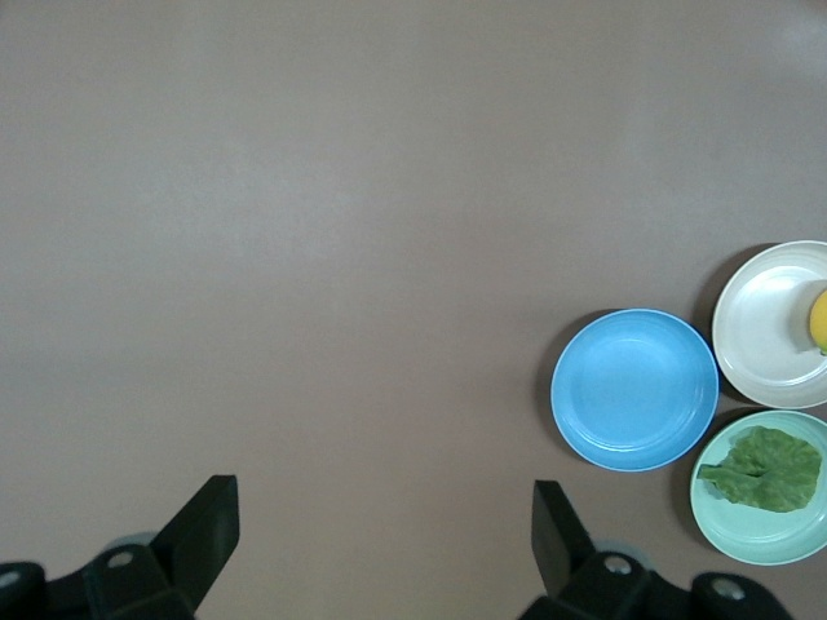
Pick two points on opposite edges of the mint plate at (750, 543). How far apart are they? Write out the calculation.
Actual size ≈ 18.9 cm
Edges: (758, 413), (758, 565)
Size in pixels = 565 - 413 = 152 px
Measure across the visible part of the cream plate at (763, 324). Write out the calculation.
Actual size ≈ 18.4 cm
Edges: (768, 249), (768, 406)
Size in pixels = 406 - 249 = 157 px
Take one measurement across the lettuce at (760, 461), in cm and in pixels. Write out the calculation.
Actual size ≈ 9.7 cm
Edges: (751, 506), (768, 429)
Size in pixels = √((768 - 751)² + (506 - 429)²) = 79 px
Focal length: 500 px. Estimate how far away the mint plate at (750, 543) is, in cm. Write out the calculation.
Depth = focal length × actual size / size in pixels = 500 × 18.9 / 152 = 62.2 cm
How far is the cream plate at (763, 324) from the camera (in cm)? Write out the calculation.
Depth = focal length × actual size / size in pixels = 500 × 18.4 / 157 = 58.6 cm
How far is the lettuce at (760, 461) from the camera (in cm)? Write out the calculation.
Depth = focal length × actual size / size in pixels = 500 × 9.7 / 79 = 61.4 cm
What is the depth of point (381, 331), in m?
0.61
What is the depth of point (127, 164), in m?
0.59
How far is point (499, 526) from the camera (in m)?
0.63
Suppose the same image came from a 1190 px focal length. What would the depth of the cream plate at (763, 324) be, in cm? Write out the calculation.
Depth = focal length × actual size / size in pixels = 1190 × 18.4 / 157 = 139.5 cm
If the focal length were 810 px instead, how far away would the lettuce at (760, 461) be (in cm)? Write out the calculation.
Depth = focal length × actual size / size in pixels = 810 × 9.7 / 79 = 99.5 cm
